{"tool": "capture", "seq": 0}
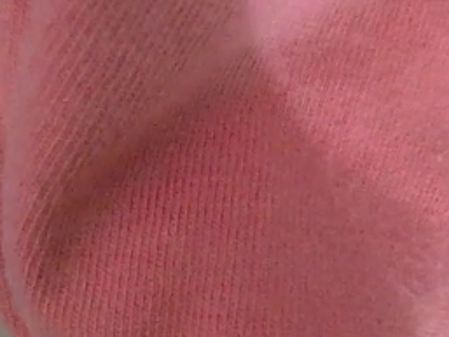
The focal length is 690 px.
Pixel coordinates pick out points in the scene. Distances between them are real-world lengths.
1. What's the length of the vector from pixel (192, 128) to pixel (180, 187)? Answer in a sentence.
My estimate is 6 mm.
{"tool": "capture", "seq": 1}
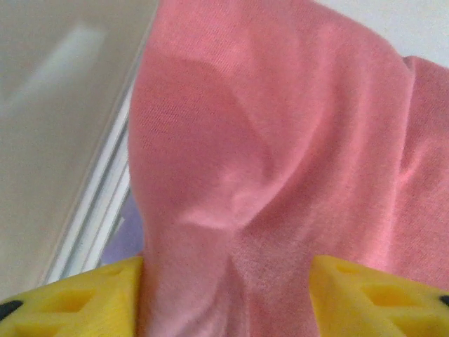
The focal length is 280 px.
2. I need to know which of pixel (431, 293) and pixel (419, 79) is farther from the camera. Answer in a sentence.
Pixel (419, 79) is the farther one.
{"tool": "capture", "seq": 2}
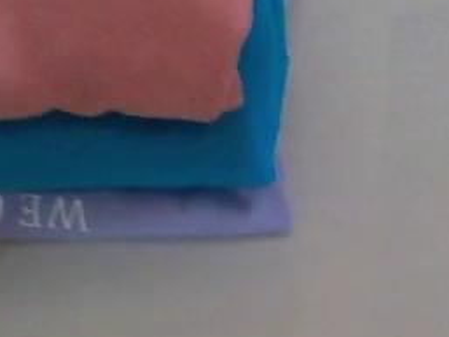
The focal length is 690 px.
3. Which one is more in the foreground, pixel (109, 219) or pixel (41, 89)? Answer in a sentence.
Pixel (41, 89) is nearer.
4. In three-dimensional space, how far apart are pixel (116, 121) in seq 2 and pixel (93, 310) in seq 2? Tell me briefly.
Roughly 49 mm.
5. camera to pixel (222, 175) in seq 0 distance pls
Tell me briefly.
Somewhere near 68 mm.
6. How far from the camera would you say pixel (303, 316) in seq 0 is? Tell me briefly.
66 mm from the camera.
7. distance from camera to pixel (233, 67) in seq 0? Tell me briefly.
About 72 mm from the camera.
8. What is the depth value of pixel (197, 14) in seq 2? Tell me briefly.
About 150 mm from the camera.
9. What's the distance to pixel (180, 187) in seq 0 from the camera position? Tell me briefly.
About 67 mm.
